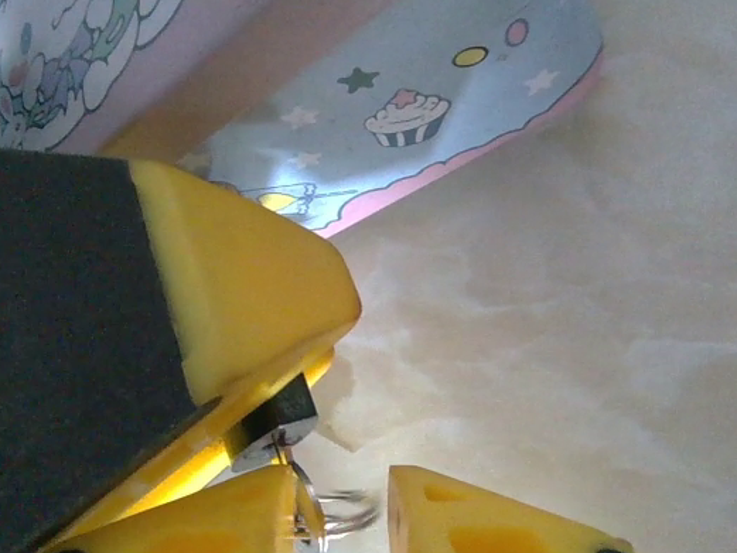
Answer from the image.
Prompt: how much do we shift the wrist sideways to center the fingers on the padlock @ x=292, y=406
Use m. Digits only. Positive means left.
Response: +0.009

Prompt: How far does the camera sit from the padlock @ x=292, y=406 in m? Digits only.
Response: 0.089

